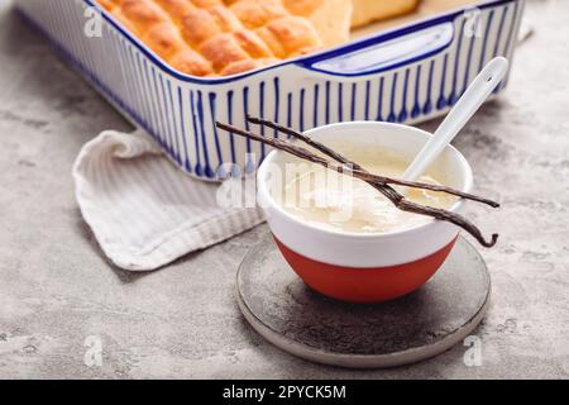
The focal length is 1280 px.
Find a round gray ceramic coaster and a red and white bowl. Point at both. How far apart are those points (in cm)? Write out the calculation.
Round gray ceramic coaster: at (363, 322), depth ≈ 71.9 cm
Red and white bowl: at (364, 251), depth ≈ 68.1 cm
Offset across the image ≈ 4.1 cm
Depth offset = 71.9 - 68.1 = 3.8 cm
Total distance = √(offset across the image² + depth offset²) = √(4.1² + 3.8²) = 5.6 cm
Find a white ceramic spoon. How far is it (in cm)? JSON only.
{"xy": [458, 117], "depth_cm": 71.9}
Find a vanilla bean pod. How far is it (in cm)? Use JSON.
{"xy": [366, 177], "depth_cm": 70.2}
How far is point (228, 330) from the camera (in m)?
0.74
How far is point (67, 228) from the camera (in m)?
0.83
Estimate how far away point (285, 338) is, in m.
0.71
